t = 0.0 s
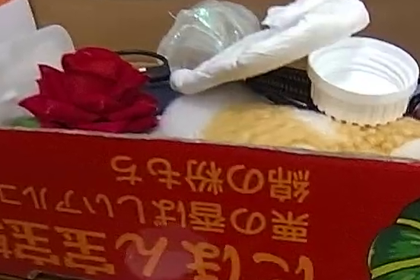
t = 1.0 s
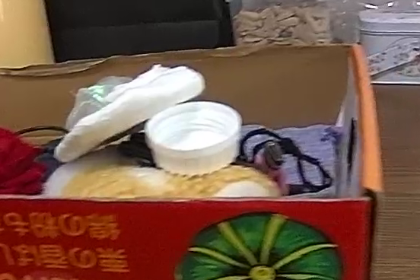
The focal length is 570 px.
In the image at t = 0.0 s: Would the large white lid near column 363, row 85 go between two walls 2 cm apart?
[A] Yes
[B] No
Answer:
[B]
